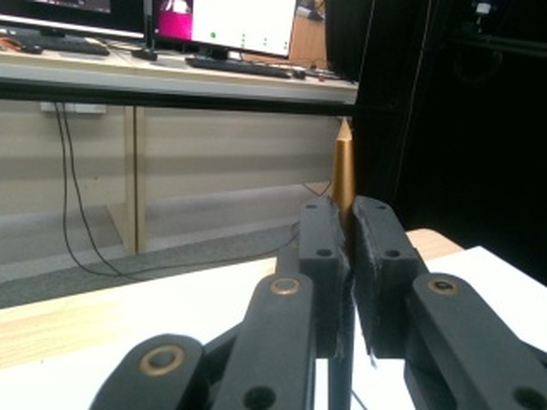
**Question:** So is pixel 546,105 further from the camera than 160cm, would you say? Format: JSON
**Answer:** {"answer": false}

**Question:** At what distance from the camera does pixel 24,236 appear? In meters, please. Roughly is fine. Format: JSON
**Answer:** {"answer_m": 1.53}

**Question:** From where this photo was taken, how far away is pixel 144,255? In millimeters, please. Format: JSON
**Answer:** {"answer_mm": 1592}

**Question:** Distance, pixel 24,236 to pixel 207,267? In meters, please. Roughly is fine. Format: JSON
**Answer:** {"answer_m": 0.71}

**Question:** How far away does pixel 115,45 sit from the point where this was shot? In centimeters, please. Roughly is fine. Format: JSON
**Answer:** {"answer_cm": 152}

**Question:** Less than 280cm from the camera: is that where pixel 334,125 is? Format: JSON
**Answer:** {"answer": true}

